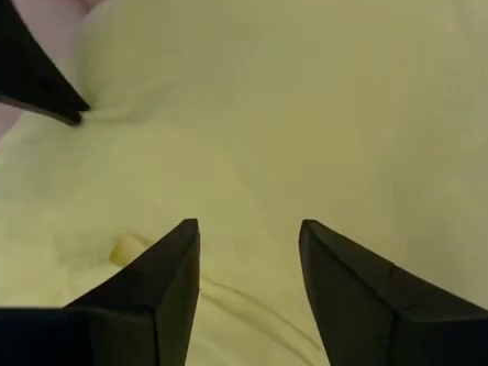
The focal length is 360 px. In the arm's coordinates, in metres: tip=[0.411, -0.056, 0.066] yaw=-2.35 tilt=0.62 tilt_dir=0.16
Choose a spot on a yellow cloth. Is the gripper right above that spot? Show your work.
Yellow cloth: at (328, 96)
Where the gripper would land: (312, 208)
Error right in the image ≈ 0.007 m
Error up in the image ≈ 0.052 m
Image right, in the arm's axes = (cos(yaw), sin(yaw)) = (cos(-2.35), sin(-2.35)) = (-0.703, -0.711)
Image up, in the arm's axes = (-sin(yaw), cos(yaw)) = (0.711, -0.703)
Move = error right · image right + error up · image up = 0.007 · (-0.703, -0.711) + 0.052 · (0.711, -0.703) = (0.032, -0.042) m
Goal = tip + move = (0.411, -0.056) + (0.032, -0.042) = (0.443, -0.098) m
Length of the move = √(0.032² + (-0.042)²) = 0.053 m
Lined up (within 0.02 m)? 0.053 ≥ 0.02, so no
